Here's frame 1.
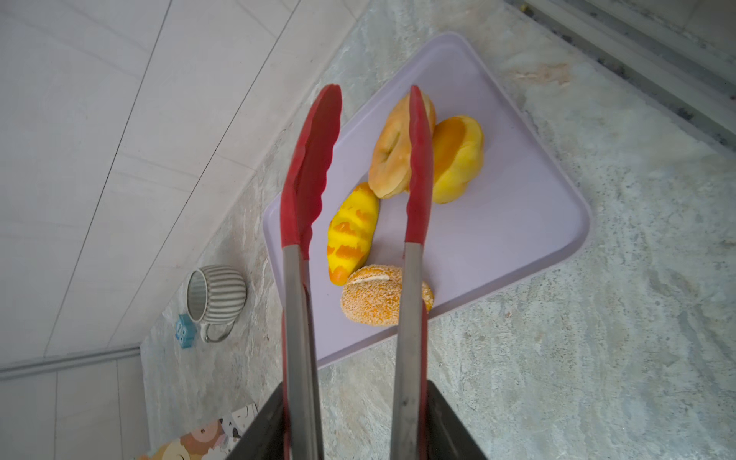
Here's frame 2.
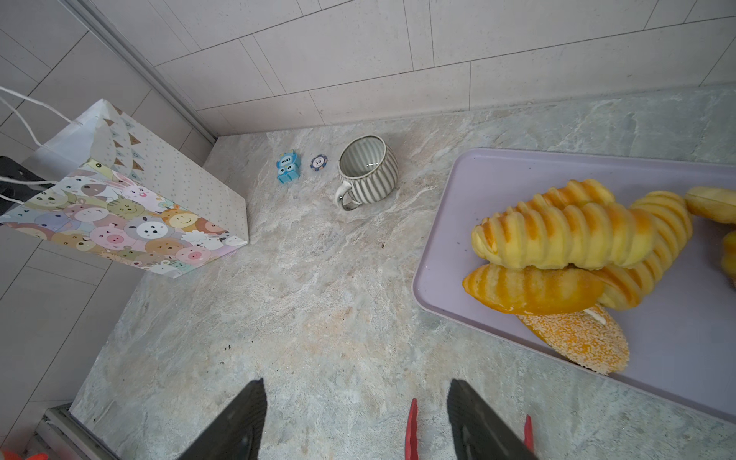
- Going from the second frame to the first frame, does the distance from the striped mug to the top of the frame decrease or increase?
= increase
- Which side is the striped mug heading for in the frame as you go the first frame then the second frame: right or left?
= right
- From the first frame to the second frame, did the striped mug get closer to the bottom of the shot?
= no
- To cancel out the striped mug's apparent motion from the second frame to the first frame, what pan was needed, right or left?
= left
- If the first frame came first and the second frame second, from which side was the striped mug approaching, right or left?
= left
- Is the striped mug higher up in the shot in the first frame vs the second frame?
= no
